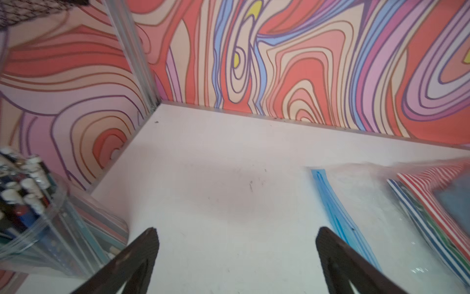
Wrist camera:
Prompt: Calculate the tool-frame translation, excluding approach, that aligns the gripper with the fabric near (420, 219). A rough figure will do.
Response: 13 in to the right / 6 in down

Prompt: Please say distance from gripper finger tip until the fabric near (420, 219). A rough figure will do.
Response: approximately 15 in

